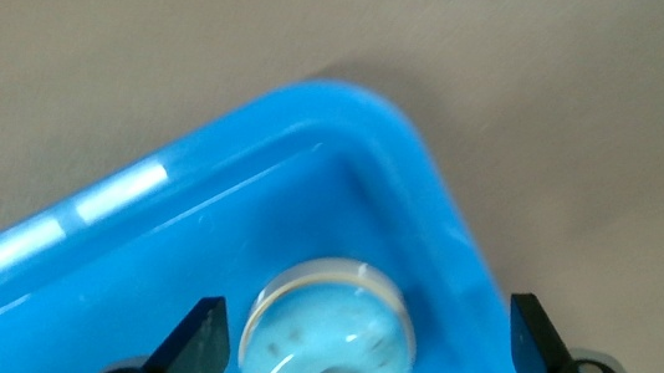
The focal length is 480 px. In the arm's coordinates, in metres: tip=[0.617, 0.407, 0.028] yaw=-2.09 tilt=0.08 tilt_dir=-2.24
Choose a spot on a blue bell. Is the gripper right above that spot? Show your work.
Blue bell: at (326, 343)
Where the gripper would land: (368, 302)
Error right in the picture: about -0.014 m
Error up in the picture: about -0.008 m
Picture right, in the arm's axes = (cos(yaw), sin(yaw)) = (cos(-2.09), sin(-2.09)) = (-0.496, -0.868)
Picture up, in the arm's axes = (-sin(yaw), cos(yaw)) = (0.868, -0.496)
Move = error right * picture right + error up * picture up = -0.014 * (-0.496, -0.868) + (-0.008) * (0.868, -0.496) = (0.000, 0.016) m
New position = tip + move = (0.617, 0.407) + (0.000, 0.016) = (0.617, 0.423) m
Length of the move = sqrt(0.000^2 + 0.016^2) = 0.016 m
Lined up (within 0.02 m)? 0.016 < 0.02, so yes
